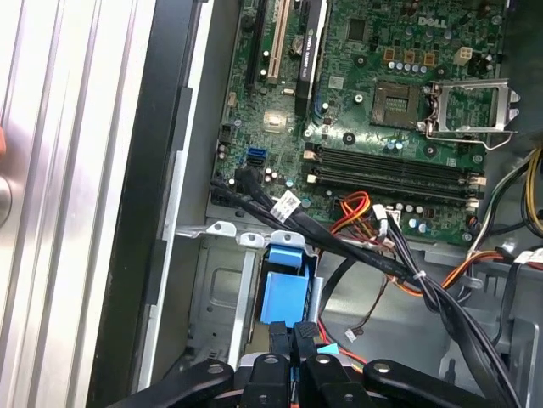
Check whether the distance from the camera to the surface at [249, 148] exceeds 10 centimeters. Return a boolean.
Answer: True
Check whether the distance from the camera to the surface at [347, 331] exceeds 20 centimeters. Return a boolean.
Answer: True
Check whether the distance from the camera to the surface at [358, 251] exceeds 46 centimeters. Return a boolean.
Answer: False
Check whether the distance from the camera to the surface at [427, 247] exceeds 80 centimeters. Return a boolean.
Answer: False
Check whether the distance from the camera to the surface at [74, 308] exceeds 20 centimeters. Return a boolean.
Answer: True
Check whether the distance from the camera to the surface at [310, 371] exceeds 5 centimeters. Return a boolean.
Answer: True
